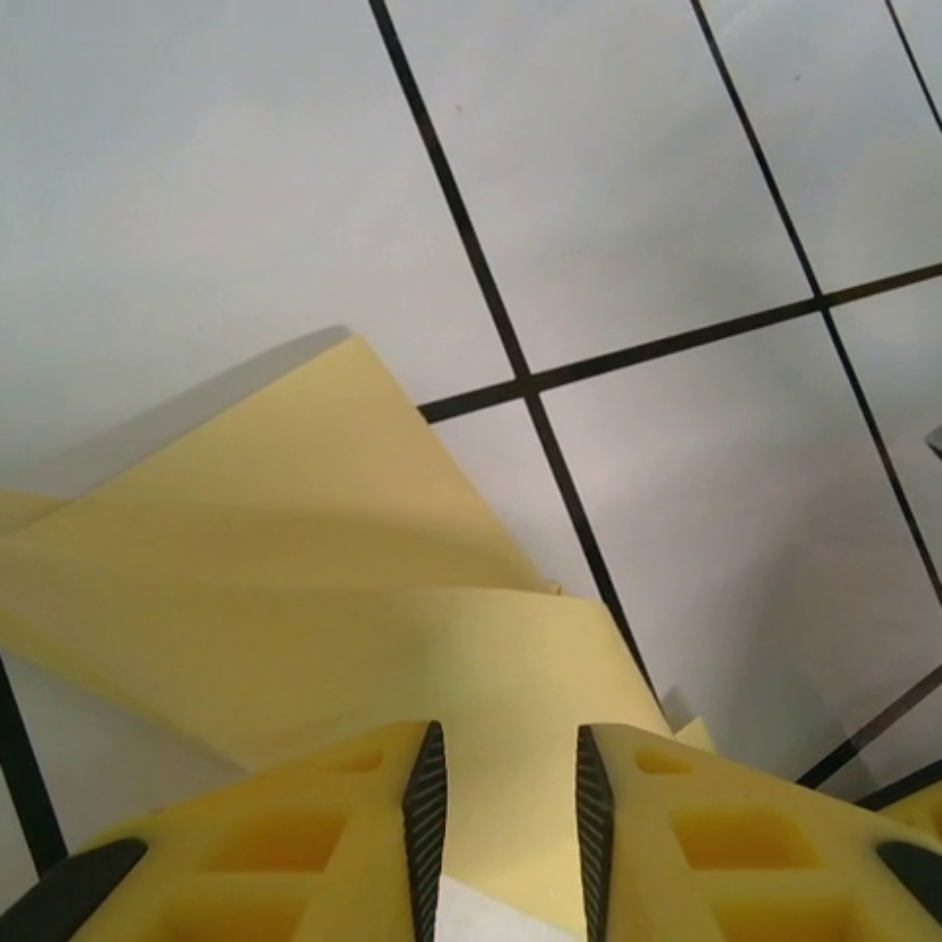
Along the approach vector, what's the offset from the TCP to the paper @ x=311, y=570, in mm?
37 mm

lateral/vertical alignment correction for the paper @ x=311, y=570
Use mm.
32 mm left / 2 mm up

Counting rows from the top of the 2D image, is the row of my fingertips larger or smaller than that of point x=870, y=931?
smaller

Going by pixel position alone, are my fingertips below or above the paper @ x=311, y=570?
below

